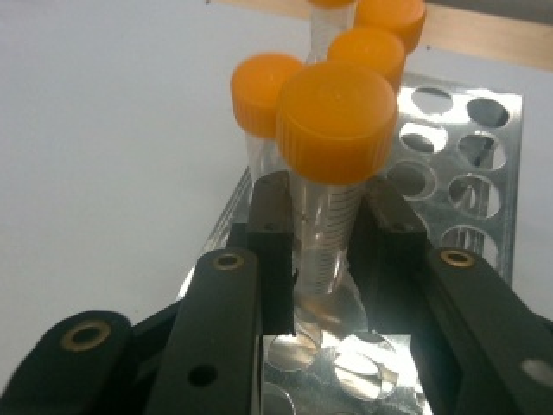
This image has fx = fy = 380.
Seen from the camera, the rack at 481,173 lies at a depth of 13.9 cm.
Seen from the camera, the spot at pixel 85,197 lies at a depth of 23.4 cm.
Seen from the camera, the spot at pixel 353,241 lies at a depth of 9.2 cm.
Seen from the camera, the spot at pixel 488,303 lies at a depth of 6.0 cm.
